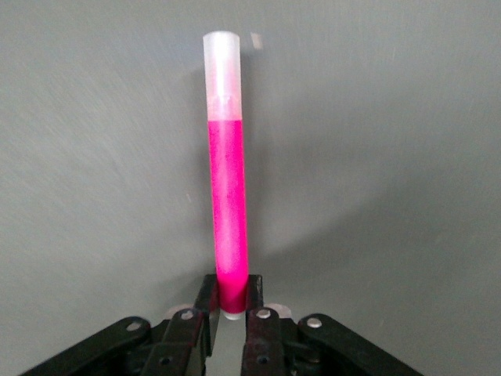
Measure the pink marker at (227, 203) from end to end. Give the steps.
Real span ~ 13.0 cm
Endpoints: (221, 31), (232, 318)
Span in pixels = sqrt((232 - 221)**2 + (318 - 31)**2) = 287 px
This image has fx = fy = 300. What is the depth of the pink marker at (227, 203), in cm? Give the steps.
Distance = focal length * real span / span in pixels = 300 * 13.0 / 287 = 13.6 cm
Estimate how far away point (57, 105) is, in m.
0.150
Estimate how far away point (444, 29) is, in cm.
15.8
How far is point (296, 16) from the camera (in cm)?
15.1
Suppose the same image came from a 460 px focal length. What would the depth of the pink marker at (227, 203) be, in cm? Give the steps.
Distance = focal length * real span / span in pixels = 460 * 13.0 / 287 = 20.8 cm
